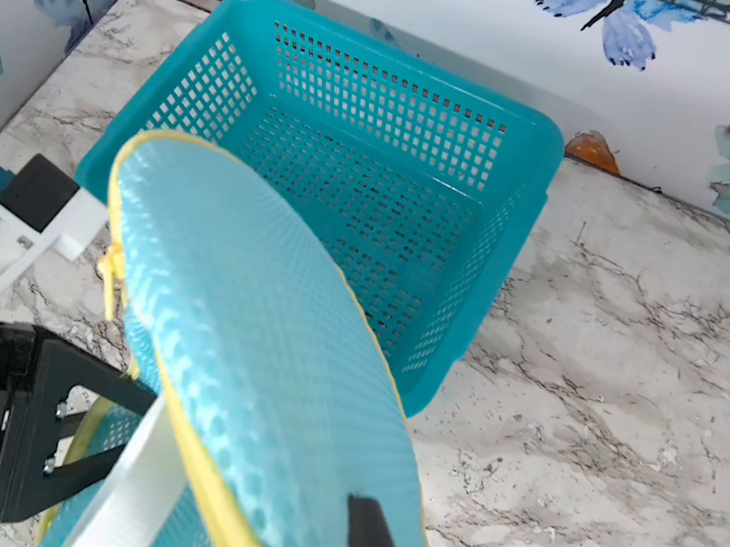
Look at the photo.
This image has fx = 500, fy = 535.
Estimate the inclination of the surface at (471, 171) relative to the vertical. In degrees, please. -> 16 deg.
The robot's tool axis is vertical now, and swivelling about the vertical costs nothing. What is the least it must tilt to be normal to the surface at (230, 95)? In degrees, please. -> 75 deg.
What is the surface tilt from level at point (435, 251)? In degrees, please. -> 3 deg.
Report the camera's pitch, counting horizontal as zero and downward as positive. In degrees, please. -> 69 deg.
